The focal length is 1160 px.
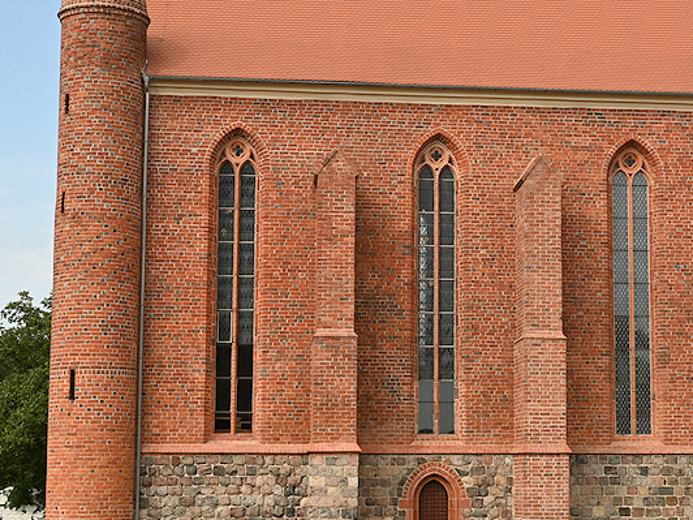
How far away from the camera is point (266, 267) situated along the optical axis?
23.4m

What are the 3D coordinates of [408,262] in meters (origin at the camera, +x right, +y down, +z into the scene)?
(1.26, 0.05, 23.55)

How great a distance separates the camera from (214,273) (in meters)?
23.4

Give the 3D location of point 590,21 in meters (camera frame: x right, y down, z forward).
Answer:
(5.65, -5.53, 26.42)

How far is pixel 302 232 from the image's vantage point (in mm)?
23472

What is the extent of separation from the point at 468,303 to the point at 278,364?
4.01 m

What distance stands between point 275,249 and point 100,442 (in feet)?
16.3

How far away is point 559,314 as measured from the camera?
22.3 metres

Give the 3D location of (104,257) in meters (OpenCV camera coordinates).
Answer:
(-4.58, -0.05, 22.56)

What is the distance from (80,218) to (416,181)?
669 cm

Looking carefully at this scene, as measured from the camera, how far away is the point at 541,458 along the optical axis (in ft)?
71.9

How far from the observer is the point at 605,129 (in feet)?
79.4

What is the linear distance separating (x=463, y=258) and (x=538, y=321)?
2216 millimetres

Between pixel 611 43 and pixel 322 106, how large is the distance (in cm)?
690

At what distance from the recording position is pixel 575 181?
23986mm

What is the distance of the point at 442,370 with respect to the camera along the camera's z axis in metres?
23.3

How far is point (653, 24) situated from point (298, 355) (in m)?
11.5

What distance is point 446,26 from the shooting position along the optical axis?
26.0 m
